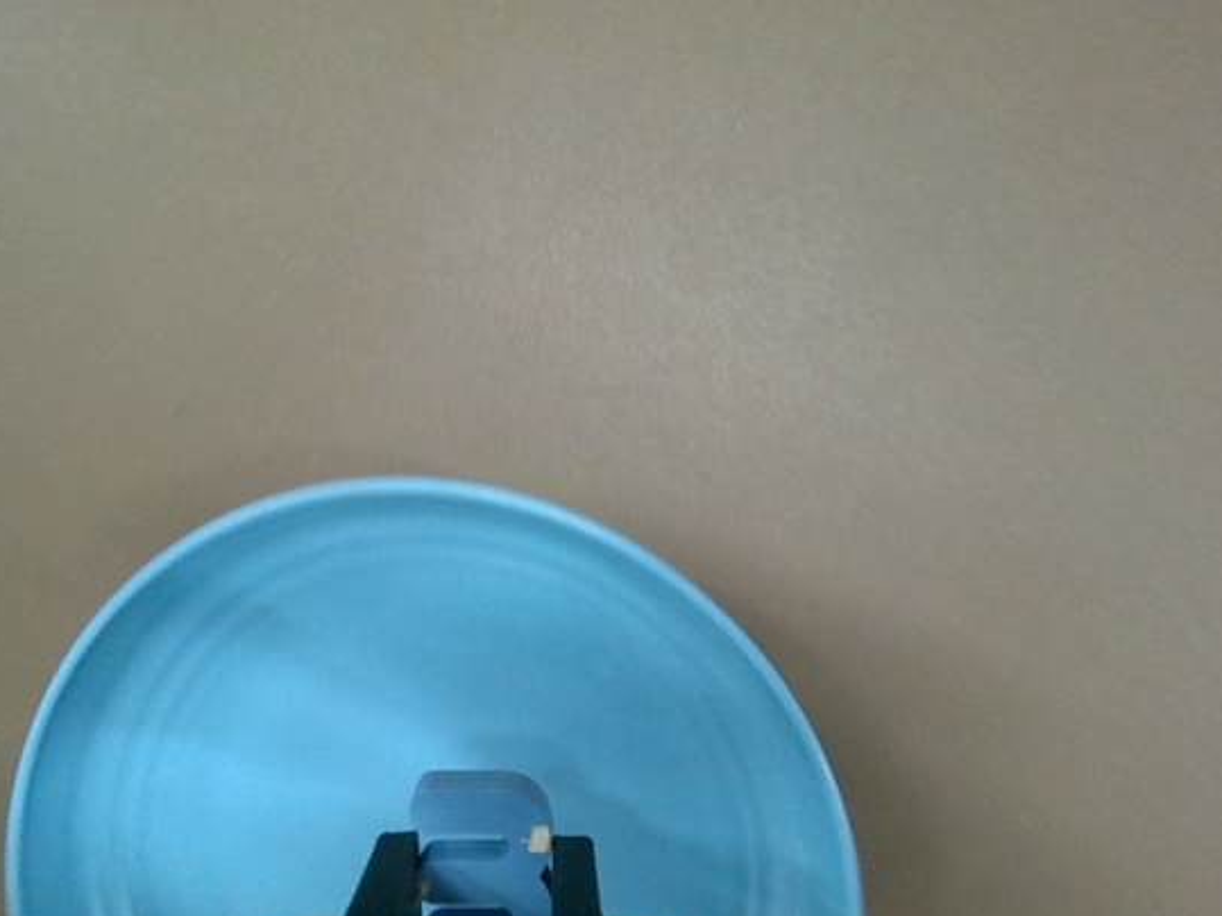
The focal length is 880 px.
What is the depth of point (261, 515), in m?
0.189
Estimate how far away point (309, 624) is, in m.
0.210
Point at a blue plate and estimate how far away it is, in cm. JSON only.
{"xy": [345, 640], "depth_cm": 21.1}
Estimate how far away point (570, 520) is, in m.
0.181
